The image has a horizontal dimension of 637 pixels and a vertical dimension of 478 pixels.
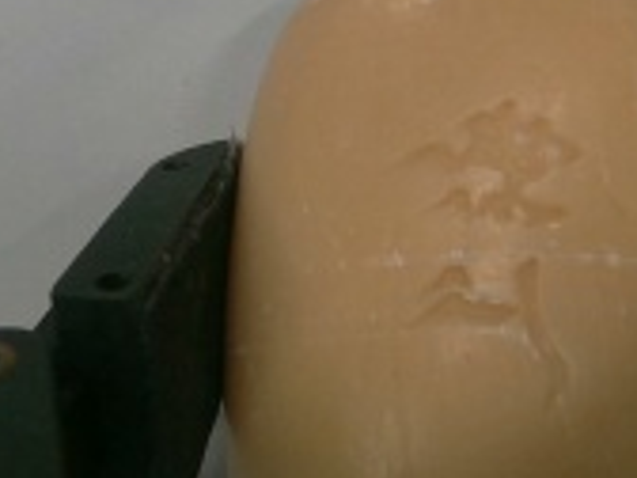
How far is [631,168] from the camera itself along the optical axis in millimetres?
76

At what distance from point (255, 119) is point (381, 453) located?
0.129ft

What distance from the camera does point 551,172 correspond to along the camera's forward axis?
0.075 meters

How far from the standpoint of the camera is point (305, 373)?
74 millimetres

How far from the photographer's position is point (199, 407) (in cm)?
8.1

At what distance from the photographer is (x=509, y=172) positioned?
75 millimetres

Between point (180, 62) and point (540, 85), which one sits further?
point (180, 62)

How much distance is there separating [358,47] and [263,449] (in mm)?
41

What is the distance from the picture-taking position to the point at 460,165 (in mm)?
76

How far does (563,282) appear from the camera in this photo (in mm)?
72

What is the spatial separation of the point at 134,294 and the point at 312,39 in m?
0.036

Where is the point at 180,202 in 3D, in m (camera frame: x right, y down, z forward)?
(-0.013, -0.004, 0.083)

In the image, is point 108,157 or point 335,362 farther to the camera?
point 108,157

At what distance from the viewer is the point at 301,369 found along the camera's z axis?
0.075 metres

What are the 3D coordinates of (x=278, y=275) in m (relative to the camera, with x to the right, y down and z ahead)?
(-0.004, 0.003, 0.079)

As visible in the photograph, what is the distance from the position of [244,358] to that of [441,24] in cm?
3.9

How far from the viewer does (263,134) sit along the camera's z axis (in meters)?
0.088

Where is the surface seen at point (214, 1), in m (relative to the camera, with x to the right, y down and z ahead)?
(-0.016, -0.037, 0.126)

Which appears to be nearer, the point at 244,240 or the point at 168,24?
the point at 244,240

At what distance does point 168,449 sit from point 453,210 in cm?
3.2

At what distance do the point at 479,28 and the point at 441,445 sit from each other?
4.1 cm
